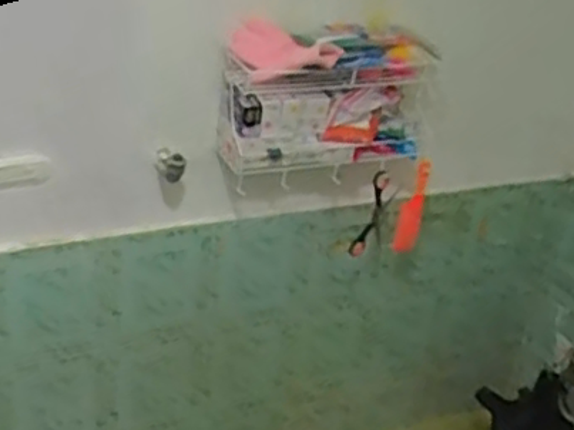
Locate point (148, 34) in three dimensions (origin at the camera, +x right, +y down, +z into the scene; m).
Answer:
(-0.236, -0.307, 1.378)

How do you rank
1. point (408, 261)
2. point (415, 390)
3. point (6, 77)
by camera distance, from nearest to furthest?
point (6, 77), point (408, 261), point (415, 390)

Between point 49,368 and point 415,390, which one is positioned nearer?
point 49,368

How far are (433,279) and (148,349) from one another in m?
0.743

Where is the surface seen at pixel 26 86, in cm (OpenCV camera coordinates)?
(-43.0, -21.2, 132.9)

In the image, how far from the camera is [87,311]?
156.8 centimetres

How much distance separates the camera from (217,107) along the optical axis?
58.41 inches

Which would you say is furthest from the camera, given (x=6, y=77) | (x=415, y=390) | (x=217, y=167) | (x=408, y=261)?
(x=415, y=390)

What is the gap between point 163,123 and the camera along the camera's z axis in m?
1.453

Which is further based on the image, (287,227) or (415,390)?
(415,390)

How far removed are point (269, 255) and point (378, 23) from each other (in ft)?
1.739

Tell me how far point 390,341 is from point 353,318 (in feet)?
0.544

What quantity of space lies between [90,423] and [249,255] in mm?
495

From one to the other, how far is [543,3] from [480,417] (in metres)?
1.341

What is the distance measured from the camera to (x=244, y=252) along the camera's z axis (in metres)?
1.684

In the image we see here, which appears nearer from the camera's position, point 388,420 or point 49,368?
point 49,368

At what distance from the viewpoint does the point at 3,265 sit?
1436mm

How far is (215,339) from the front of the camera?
1.748m

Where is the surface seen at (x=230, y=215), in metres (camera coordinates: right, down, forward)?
(-0.114, 0.001, 1.619)

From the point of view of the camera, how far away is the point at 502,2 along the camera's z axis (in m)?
1.696

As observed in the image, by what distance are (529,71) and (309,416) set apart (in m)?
0.992

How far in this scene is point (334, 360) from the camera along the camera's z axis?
78.59 inches

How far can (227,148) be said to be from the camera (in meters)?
1.471
